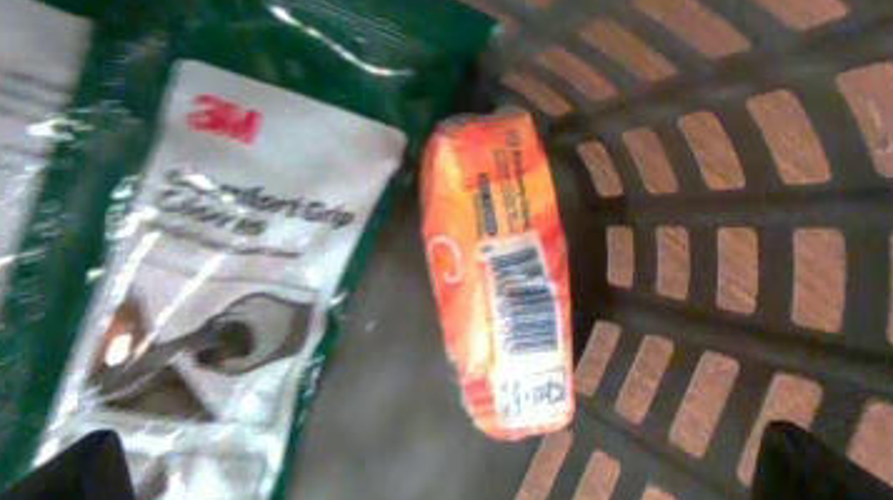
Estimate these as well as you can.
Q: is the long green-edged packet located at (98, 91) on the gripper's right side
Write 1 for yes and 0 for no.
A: 0
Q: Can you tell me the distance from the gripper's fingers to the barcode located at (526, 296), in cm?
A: 9.4 cm
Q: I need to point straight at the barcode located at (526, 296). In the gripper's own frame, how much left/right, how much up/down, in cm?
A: right: 1.9 cm, down: 3.3 cm
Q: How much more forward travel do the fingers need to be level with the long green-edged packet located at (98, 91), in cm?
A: 9.1 cm
